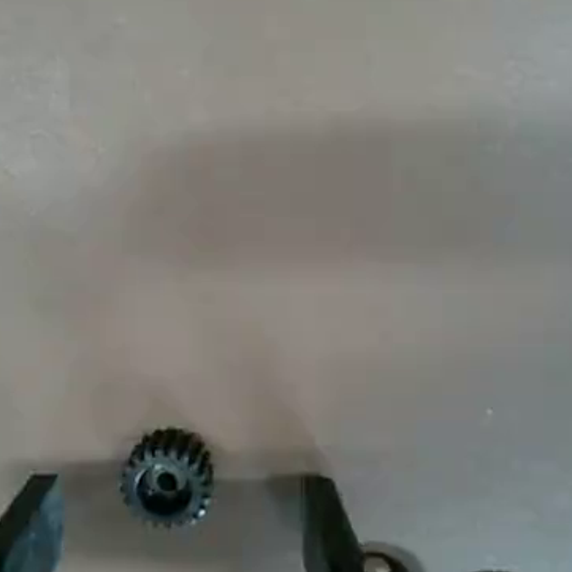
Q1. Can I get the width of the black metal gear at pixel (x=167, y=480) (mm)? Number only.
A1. 21

